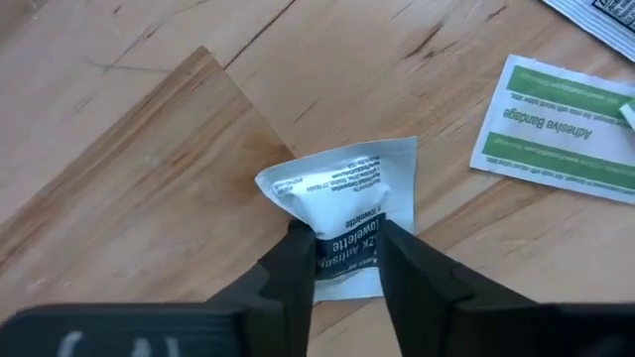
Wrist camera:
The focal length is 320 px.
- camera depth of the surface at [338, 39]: 6.8 centimetres
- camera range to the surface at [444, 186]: 8.1 centimetres
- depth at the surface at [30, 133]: 7.7 centimetres
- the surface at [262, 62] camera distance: 7.0 centimetres
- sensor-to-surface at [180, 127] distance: 7.7 centimetres
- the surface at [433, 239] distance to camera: 8.8 centimetres
